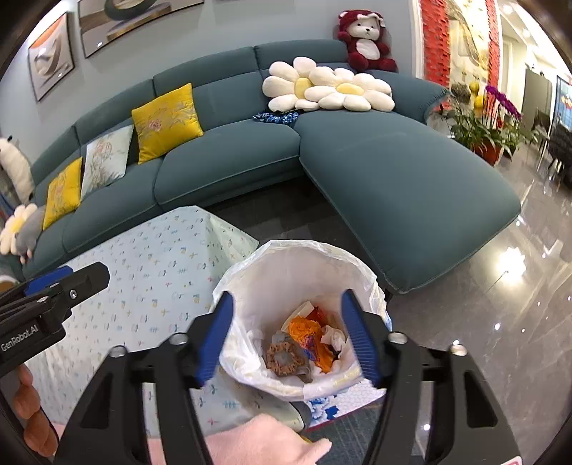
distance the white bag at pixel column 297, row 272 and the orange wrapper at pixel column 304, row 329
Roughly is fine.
116 mm.
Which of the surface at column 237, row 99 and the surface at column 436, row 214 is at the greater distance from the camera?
The surface at column 237, row 99.
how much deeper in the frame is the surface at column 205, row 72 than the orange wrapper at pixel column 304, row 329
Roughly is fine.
643 mm.
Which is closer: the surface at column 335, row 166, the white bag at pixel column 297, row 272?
The white bag at pixel column 297, row 272.
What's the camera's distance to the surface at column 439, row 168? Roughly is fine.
580 mm.
